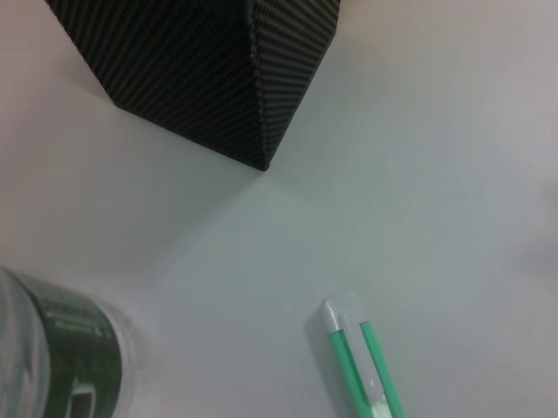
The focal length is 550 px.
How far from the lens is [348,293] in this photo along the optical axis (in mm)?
204

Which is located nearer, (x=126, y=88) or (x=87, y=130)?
(x=126, y=88)

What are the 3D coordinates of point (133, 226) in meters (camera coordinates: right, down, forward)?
(-0.057, 0.007, 0.215)

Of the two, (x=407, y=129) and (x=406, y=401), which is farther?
(x=407, y=129)

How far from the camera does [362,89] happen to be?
0.747 feet

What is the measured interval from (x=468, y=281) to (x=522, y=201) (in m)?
0.04

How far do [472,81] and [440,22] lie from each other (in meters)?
0.03

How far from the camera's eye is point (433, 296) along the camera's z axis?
20.2cm

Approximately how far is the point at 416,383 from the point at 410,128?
0.10 m

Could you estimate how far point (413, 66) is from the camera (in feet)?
0.75

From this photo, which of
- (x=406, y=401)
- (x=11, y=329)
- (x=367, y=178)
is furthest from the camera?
(x=367, y=178)

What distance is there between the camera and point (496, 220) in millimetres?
210

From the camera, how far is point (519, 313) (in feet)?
0.66

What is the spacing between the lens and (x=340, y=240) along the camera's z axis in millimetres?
210

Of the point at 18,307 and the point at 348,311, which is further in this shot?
the point at 348,311

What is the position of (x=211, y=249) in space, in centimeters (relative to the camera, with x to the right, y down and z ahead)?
(-2.6, 1.5, 21.1)

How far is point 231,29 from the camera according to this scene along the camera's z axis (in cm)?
13.0

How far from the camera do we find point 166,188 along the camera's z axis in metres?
0.22

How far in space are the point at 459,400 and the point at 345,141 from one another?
0.10m

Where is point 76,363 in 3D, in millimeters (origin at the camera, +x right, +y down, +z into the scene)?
(-51, 39, 138)

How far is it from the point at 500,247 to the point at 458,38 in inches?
3.52

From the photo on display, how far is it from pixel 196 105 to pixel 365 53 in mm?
85

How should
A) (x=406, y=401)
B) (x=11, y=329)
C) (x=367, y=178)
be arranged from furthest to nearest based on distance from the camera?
1. (x=367, y=178)
2. (x=406, y=401)
3. (x=11, y=329)
